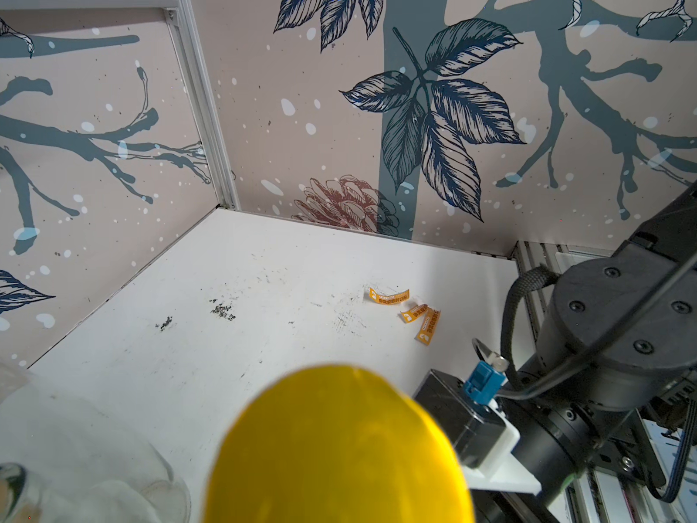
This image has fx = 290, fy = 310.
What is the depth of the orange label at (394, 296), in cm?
49.8
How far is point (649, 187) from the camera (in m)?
0.498
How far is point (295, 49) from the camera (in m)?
0.542
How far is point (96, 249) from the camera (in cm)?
53.9
